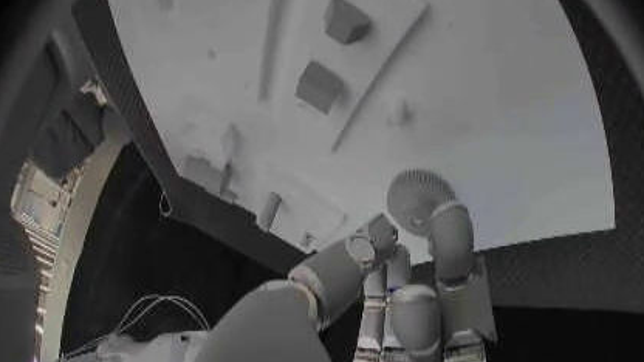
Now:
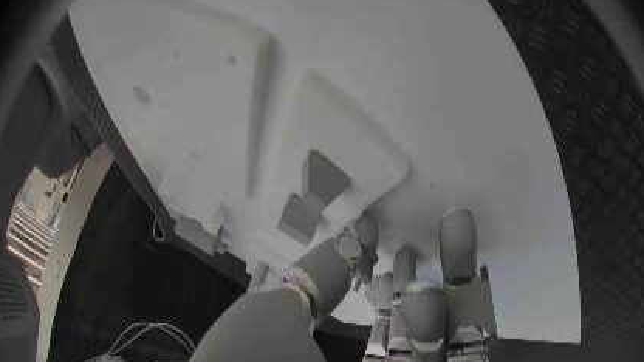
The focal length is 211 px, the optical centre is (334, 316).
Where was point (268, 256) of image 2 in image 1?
[279, 184]
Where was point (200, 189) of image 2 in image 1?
[210, 107]
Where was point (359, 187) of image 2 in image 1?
[379, 32]
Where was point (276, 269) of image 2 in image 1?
[287, 202]
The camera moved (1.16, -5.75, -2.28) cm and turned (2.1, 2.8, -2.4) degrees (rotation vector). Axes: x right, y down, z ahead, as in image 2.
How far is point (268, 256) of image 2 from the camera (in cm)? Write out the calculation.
Match in image 1: (279, 184)
Lens distortion: too large to triangulate
Depth by eye ≈ 23.0 cm
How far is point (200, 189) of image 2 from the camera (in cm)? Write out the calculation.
Match in image 1: (210, 107)
Lens distortion: too large to triangulate
Depth by eye ≈ 15.9 cm
